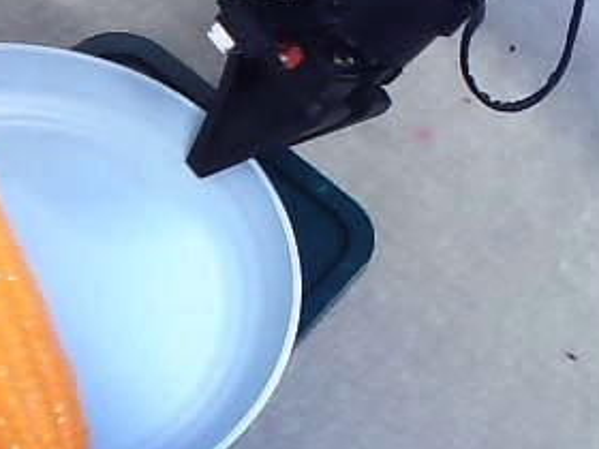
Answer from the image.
From this vantage point, how far off is the point at <443, 326>? Answer: 43.4 cm.
How much distance separates the camera from the point at <548, 56>? Answer: 54.1 cm.
what depth is the point at <11, 52> at Answer: 41.8 cm.
If you measured from the camera, would the point at <131, 212> or the point at <56, 417> be closer? Answer: The point at <56, 417>.
Could you estimate how far the point at <255, 150> is from the camera? Answer: 39.3 cm.
Find the distance between the point at <379, 11> and the camera. Answer: 34.7 cm.
Can you measure the point at <443, 326> to the point at <131, 212>? Answer: 14.4 cm.
Measure the point at <255, 150> to the point at <11, 52>, straight line. Answer: 10.9 cm.
